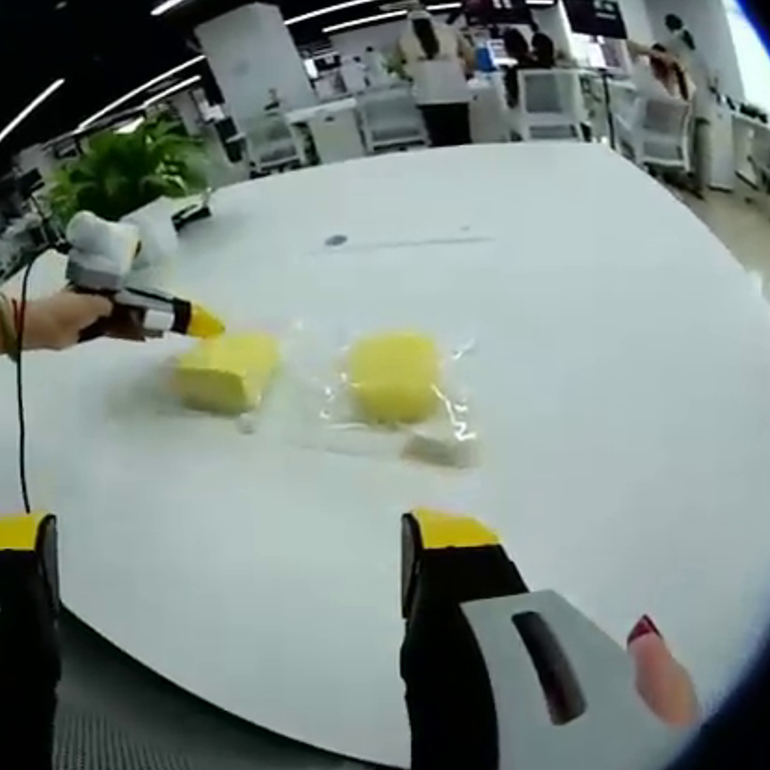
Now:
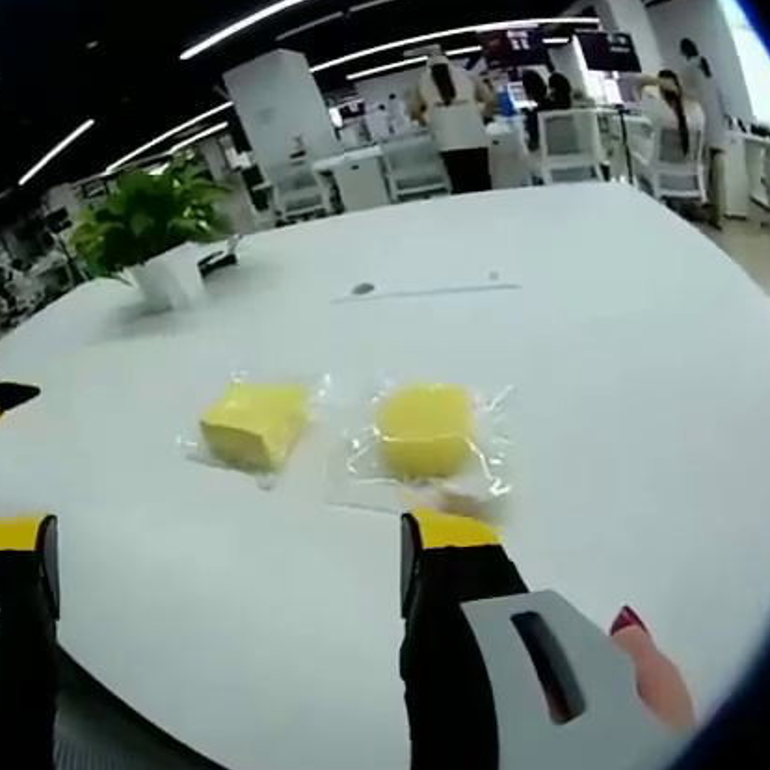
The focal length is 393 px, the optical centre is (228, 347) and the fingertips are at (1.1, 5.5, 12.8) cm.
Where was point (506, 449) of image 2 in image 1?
[473, 395]
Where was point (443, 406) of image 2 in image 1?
[412, 355]
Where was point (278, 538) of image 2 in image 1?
[256, 481]
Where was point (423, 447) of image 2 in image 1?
[391, 394]
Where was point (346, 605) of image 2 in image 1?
[324, 546]
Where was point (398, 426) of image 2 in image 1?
[369, 374]
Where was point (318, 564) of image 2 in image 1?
[296, 506]
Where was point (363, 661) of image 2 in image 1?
[348, 608]
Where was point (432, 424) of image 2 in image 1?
[401, 373]
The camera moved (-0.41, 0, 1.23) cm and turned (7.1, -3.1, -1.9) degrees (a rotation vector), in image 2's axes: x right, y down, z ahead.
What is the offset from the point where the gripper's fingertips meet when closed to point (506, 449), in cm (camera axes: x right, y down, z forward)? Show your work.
In image 1: (473, 395)
Lens distortion: too large to triangulate
Depth by eye ≈ 23.9 cm
Right of the camera ≈ 21.4 cm
Down from the camera ≈ 7.8 cm
Offset = (right, down, depth) − fingertips = (21.4, 7.8, 23.9) − (1.1, 5.5, 12.8) = (20.3, 2.3, 11.1) cm
Between the fingers? no
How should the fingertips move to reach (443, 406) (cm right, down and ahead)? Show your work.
In image 1: (412, 355)
Lens distortion: too large to triangulate
Depth by eye ≈ 26.2 cm
Right of the camera ≈ 16.3 cm
Down from the camera ≈ 4.5 cm
Offset = (right, down, depth) − fingertips = (16.3, 4.5, 26.2) − (1.1, 5.5, 12.8) = (15.2, -1.0, 13.4) cm
Between the fingers? no
